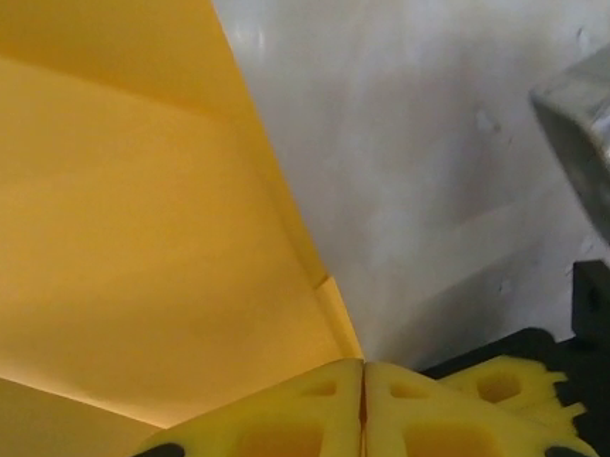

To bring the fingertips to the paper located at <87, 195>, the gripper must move 4.3cm left, 3.3cm up and 0.6cm forward.
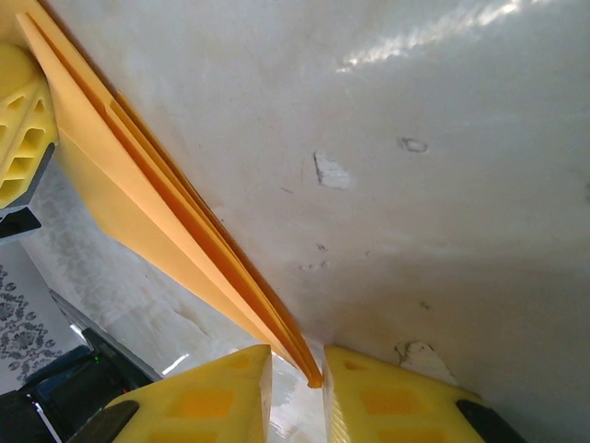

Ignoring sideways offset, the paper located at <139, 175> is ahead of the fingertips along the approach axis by 3.7cm.
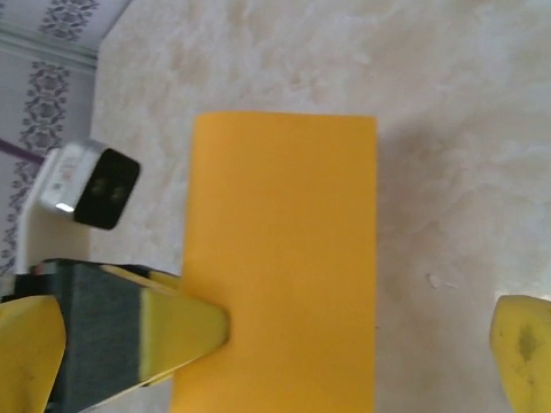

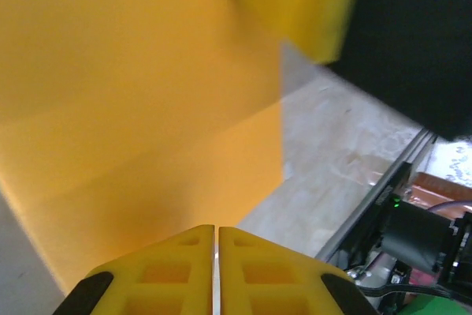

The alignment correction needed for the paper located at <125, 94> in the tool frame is 2.3cm left and 4.6cm up.
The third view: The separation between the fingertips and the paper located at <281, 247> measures 10.9cm.
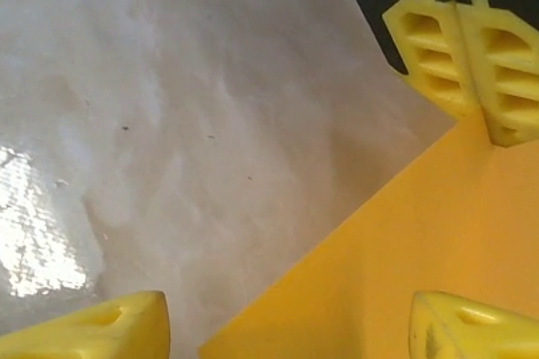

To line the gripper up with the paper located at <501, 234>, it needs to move 6.1cm right.
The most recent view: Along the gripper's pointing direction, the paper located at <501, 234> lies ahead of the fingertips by 5.2cm.
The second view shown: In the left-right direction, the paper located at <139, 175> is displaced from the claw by 4.8cm left.
